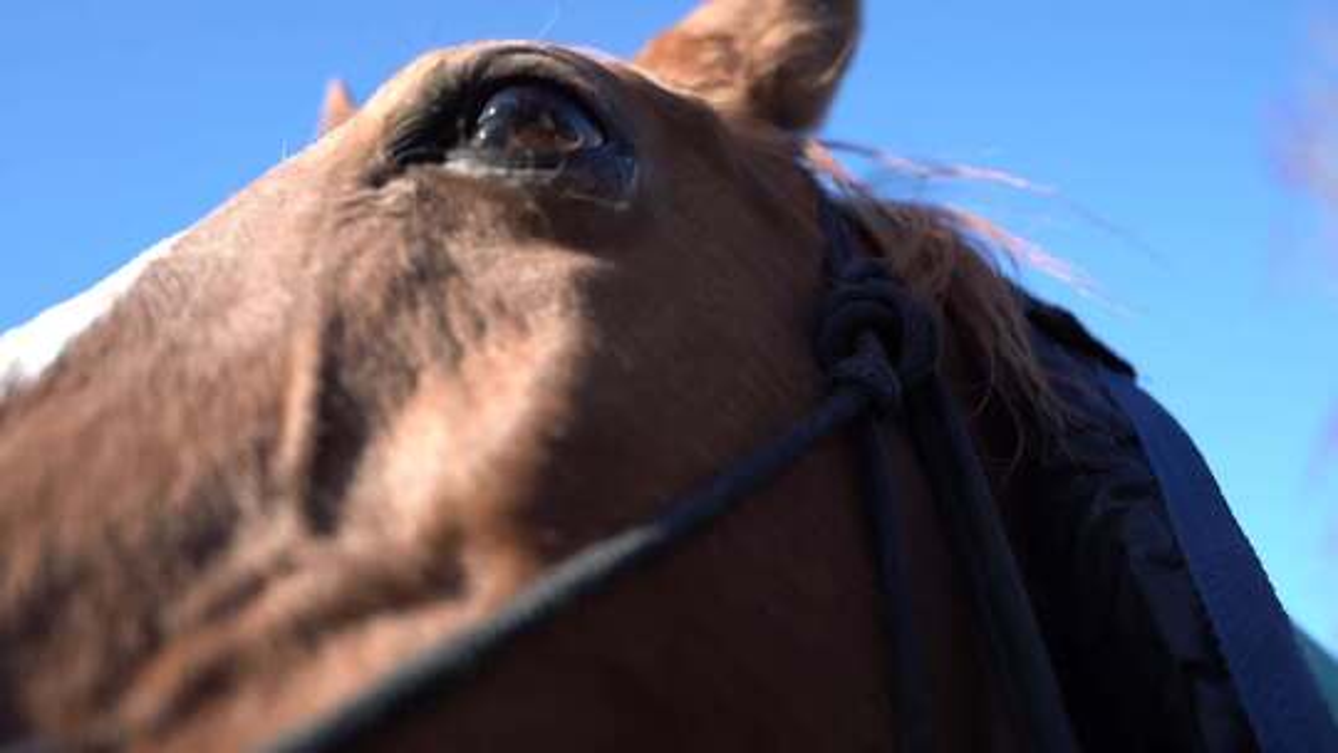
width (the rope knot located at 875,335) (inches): 1.6
